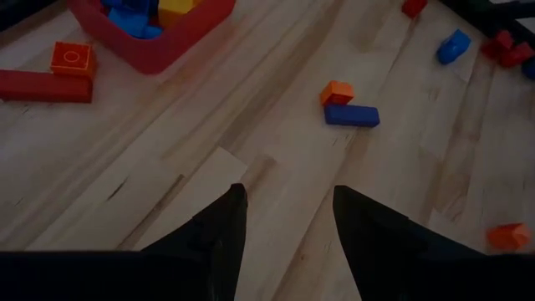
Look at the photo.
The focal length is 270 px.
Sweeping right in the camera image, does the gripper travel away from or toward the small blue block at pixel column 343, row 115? Toward
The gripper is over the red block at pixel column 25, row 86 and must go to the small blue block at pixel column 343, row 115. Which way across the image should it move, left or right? Right
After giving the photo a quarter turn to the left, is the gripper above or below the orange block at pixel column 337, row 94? Below
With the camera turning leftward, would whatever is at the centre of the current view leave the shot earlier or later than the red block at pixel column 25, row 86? Earlier
